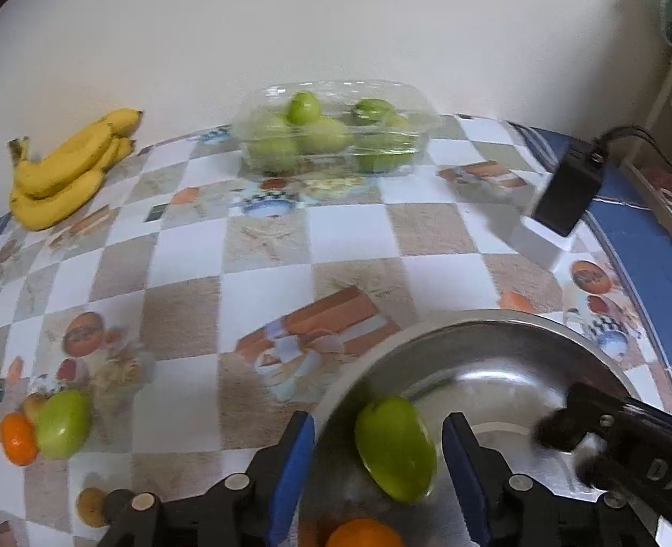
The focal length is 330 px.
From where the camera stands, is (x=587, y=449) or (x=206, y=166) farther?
(x=206, y=166)

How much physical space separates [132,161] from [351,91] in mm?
290

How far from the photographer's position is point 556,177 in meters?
0.20

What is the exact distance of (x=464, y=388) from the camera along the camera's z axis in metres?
0.18

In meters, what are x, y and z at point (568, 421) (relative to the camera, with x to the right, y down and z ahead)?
(0.137, 0.083, 0.145)

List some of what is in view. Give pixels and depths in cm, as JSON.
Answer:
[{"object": "green fruit", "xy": [395, 454], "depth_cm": 13.2}, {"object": "table", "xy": [273, 255], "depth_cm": 24.5}]

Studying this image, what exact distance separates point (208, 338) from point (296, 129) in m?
0.18

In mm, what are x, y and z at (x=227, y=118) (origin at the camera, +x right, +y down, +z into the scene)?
(-146, -209, 390)

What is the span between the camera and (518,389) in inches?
6.91

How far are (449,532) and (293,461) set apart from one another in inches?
4.76

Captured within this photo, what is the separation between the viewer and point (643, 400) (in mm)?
160

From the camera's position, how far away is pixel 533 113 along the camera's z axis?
1.319 ft

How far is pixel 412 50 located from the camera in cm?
34.3

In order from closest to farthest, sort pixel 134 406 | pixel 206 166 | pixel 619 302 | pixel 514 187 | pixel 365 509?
1. pixel 365 509
2. pixel 134 406
3. pixel 619 302
4. pixel 514 187
5. pixel 206 166

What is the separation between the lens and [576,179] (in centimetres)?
18.6

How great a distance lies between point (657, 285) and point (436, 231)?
0.27 m

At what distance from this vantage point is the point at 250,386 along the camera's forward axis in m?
0.18

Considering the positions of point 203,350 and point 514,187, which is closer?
point 203,350
